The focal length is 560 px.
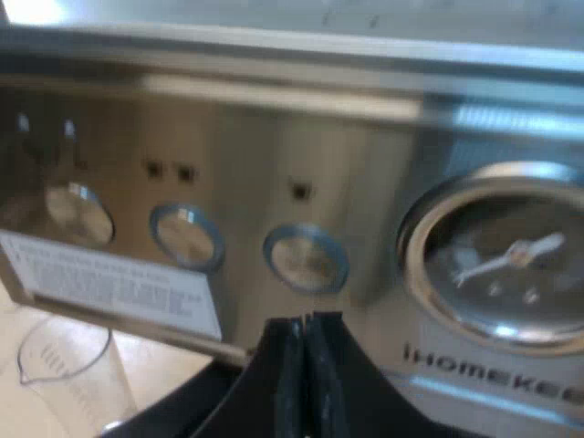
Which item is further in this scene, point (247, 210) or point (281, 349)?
point (247, 210)

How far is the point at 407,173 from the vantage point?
0.104m

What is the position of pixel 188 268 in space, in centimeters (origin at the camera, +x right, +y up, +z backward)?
(-2.9, -1.0, -14.3)

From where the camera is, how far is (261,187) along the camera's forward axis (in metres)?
0.118

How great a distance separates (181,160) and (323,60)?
0.041 metres

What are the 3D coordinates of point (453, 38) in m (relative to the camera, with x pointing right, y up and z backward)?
(0.026, 0.032, -0.095)

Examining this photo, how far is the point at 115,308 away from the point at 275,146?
85 millimetres

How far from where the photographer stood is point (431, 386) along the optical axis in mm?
137

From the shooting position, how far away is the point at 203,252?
137 mm

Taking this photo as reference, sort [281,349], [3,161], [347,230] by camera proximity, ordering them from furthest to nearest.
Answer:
[3,161]
[347,230]
[281,349]

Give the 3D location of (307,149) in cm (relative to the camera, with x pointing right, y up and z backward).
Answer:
(0.2, 1.6, -10.9)

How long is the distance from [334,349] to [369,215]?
0.100 feet

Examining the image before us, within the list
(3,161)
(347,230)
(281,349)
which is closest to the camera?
(281,349)

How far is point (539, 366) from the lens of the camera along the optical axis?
0.396 feet

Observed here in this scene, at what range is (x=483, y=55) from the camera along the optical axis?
0.092 m

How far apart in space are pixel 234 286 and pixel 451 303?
0.175ft

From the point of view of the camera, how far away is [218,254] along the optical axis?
136 millimetres

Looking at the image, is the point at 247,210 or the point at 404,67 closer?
the point at 404,67

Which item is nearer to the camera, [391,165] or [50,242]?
[391,165]

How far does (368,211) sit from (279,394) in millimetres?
46

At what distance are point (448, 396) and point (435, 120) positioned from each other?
2.88 inches

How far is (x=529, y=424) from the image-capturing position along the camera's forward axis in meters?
0.132

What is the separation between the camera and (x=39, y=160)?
0.138 m
